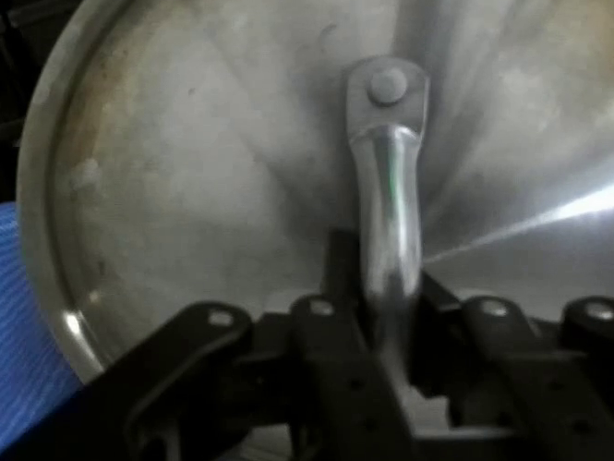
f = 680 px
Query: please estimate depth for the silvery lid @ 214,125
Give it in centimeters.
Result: Roughly 18.5 cm from the viewpoint.
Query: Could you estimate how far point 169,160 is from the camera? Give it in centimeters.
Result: 18.8 cm, roughly.
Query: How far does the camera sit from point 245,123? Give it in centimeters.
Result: Its depth is about 18.4 cm.
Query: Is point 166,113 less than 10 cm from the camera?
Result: No
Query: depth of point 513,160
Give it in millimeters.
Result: Its depth is about 180 mm.
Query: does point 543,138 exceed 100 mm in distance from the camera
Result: Yes
